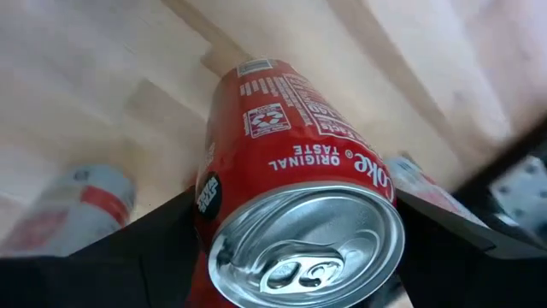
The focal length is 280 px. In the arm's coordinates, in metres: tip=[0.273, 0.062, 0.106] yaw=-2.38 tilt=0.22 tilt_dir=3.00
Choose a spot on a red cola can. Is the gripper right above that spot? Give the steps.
Red cola can: at (290, 154)
Going straight down, the gripper lands at: (299, 199)
Offset right in the picture ≈ -0.009 m
Offset up in the picture ≈ 0.036 m
Picture right, in the arm's axes = (cos(yaw), sin(yaw)) = (cos(-2.38), sin(-2.38)) = (-0.724, -0.690)
Picture up, in the arm's axes = (-sin(yaw), cos(yaw)) = (0.690, -0.724)
Move = offset right · picture right + offset up · picture up = -0.009 · (-0.724, -0.690) + 0.036 · (0.690, -0.724) = (0.031, -0.020) m
Target = tip + move = (0.273, 0.062) + (0.031, -0.020) = (0.304, 0.042) m
Length of the move = √(0.031² + (-0.020)²) = 0.037 m
Lined up (within 0.02 m)? 0.037 ≥ 0.02, so no
